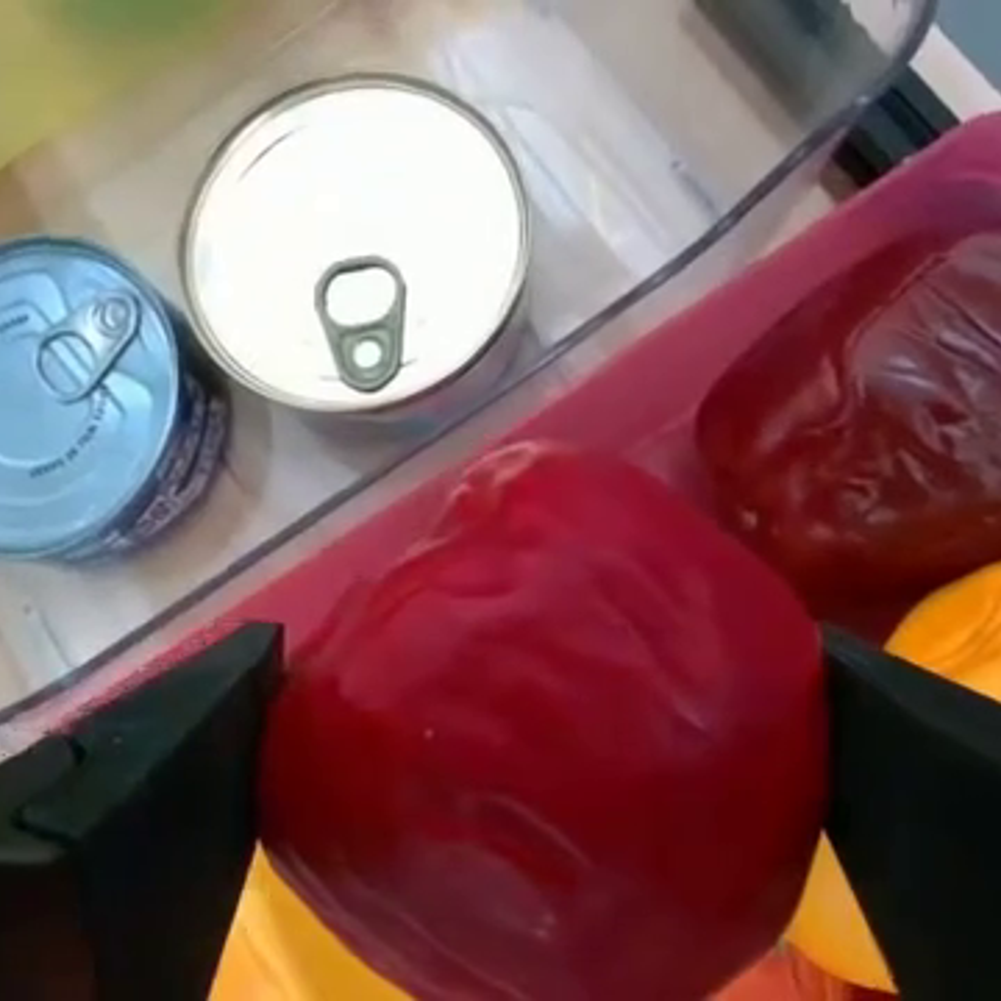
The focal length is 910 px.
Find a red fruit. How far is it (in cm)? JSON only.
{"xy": [546, 779], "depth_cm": 7.7}
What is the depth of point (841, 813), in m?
0.092
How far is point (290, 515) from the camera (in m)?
0.254
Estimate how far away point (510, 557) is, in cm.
8.4
